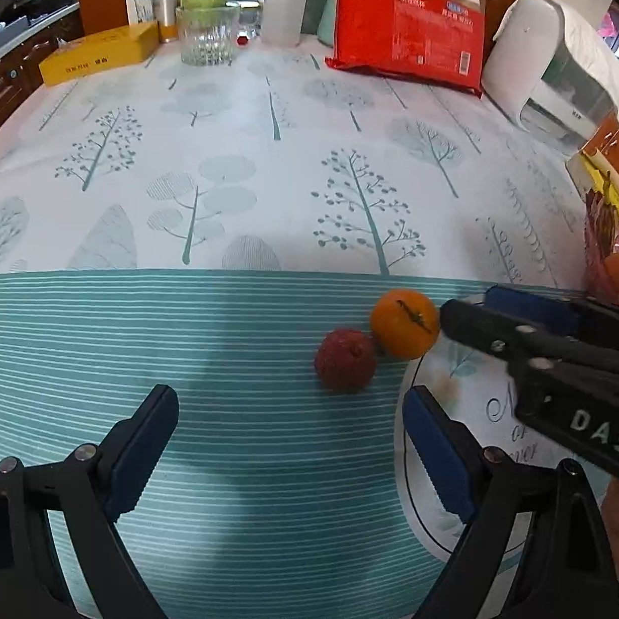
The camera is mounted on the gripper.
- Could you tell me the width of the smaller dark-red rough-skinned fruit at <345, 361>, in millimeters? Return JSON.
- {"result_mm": 31}
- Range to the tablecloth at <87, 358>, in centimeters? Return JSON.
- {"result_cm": 14.9}
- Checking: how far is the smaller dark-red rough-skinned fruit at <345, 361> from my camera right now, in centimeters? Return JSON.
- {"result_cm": 14.2}
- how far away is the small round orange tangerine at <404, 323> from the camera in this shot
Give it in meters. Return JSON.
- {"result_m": 0.148}
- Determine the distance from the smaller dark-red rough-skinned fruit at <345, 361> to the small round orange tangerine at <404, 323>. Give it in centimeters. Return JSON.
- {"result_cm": 3.7}
